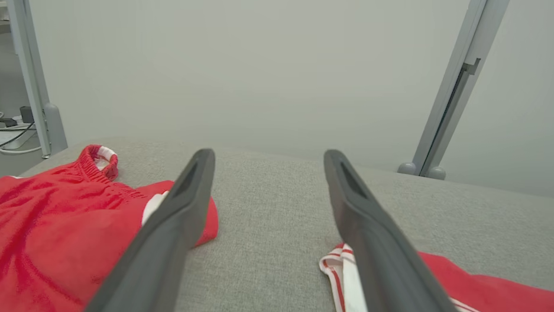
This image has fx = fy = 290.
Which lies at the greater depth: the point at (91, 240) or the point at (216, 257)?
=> the point at (216, 257)
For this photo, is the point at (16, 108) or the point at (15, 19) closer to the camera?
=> the point at (15, 19)
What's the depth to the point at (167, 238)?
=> 71 millimetres
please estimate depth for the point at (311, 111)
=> 686 millimetres
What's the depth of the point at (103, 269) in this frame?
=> 176 millimetres
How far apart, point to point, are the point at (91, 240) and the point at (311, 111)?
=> 563 millimetres
